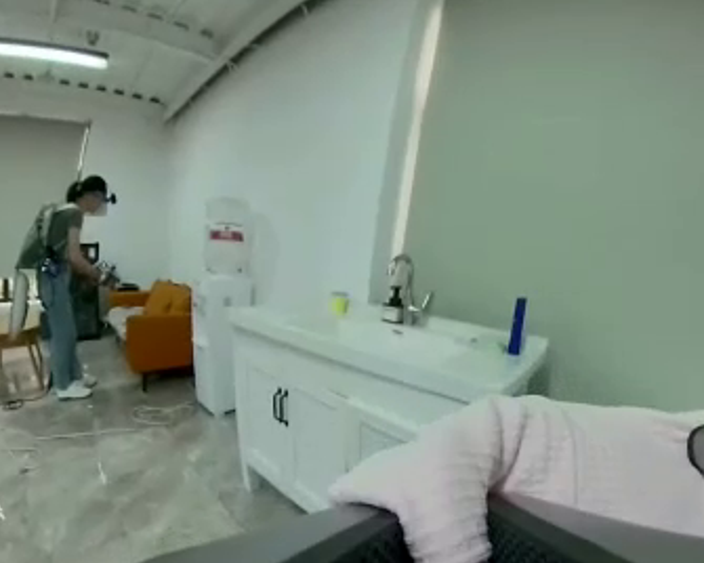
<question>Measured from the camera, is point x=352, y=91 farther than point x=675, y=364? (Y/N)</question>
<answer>Y</answer>
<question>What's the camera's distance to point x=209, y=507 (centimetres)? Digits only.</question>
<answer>113</answer>
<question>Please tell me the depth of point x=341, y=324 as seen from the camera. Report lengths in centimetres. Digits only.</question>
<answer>122</answer>
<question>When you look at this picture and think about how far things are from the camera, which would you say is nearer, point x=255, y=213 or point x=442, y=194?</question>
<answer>point x=442, y=194</answer>
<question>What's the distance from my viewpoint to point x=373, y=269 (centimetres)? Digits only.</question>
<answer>139</answer>
